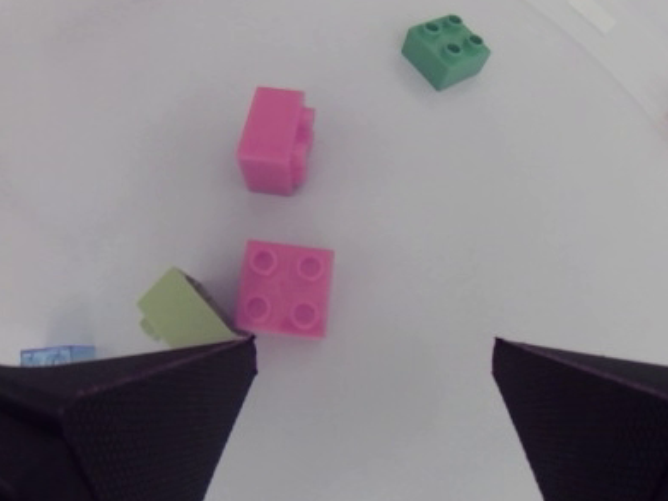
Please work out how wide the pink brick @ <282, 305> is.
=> ~3.1 cm
